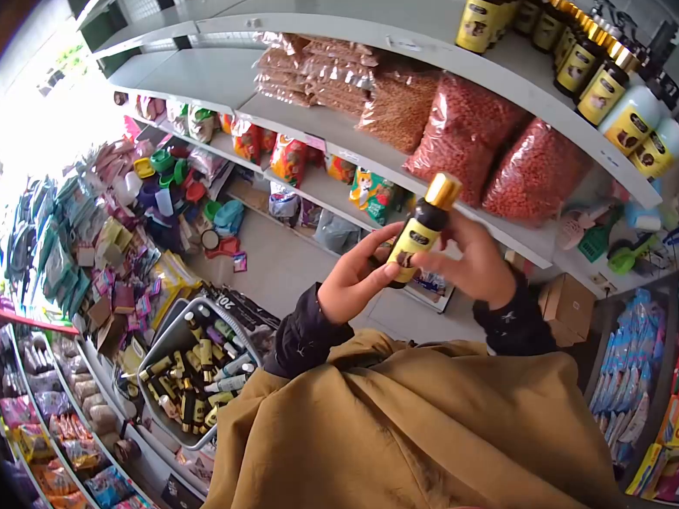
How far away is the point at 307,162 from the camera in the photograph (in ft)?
2.898

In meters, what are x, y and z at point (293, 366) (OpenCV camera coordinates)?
(-0.057, 0.134, 0.299)

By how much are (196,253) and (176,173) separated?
1.531 feet

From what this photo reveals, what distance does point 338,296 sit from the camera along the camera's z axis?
282 millimetres

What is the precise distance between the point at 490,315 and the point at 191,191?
1536 mm

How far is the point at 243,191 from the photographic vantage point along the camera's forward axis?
56.75 inches

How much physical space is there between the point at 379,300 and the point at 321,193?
660 millimetres

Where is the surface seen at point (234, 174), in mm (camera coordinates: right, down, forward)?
(-620, -464, 1434)

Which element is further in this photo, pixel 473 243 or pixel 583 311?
pixel 583 311

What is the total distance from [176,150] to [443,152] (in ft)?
4.839

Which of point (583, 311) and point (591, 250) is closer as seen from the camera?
point (591, 250)

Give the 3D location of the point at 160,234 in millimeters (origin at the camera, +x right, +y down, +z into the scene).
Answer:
(-973, -115, 1213)

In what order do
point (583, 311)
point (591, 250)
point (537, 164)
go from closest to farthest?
point (537, 164) < point (591, 250) < point (583, 311)

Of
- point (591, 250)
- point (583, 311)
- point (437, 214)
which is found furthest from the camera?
point (583, 311)

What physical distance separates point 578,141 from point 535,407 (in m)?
0.312

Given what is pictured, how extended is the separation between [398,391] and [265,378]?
0.174 meters

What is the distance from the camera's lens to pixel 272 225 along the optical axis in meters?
1.403

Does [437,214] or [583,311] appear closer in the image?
[437,214]

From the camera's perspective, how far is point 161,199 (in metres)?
1.183

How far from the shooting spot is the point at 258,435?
0.617 feet

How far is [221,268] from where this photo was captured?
1.382 m

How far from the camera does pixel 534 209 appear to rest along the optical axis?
39.7 centimetres

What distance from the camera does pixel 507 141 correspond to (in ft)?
1.322
